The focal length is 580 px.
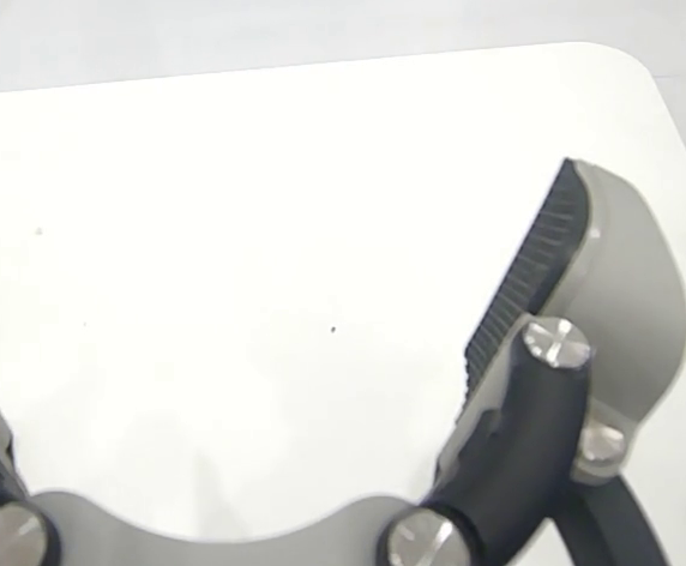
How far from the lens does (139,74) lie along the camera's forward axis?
1628 mm

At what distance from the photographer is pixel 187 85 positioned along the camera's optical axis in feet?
1.70

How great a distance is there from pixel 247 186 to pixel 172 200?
62 millimetres

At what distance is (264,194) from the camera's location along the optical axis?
1.452 ft

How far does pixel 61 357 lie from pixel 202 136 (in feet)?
0.72

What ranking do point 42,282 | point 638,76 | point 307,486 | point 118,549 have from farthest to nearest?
point 638,76, point 42,282, point 307,486, point 118,549

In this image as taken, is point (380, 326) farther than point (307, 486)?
Yes

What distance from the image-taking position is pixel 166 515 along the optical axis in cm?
33.1

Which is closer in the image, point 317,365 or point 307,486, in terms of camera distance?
point 307,486

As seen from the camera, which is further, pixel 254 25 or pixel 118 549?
pixel 254 25

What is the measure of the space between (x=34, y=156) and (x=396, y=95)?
1.091 ft

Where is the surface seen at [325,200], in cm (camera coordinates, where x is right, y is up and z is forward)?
(-0.8, 6.0, 43.5)

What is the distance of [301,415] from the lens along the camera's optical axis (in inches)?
14.01

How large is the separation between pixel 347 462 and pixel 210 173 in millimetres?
239

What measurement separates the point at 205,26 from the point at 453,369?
1.67m

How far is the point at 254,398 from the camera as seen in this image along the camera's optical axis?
36.2 cm

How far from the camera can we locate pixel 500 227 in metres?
0.41

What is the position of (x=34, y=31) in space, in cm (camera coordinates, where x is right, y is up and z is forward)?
(-110.8, 91.4, 183.9)

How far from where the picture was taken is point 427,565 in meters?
0.06

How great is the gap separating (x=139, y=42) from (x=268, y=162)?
1545 mm

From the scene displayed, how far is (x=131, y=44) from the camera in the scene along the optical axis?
1718 millimetres

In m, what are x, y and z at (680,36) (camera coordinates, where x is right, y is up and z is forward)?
(0.809, 0.591, 1.472)

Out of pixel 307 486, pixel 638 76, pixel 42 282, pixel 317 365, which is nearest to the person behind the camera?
pixel 307 486
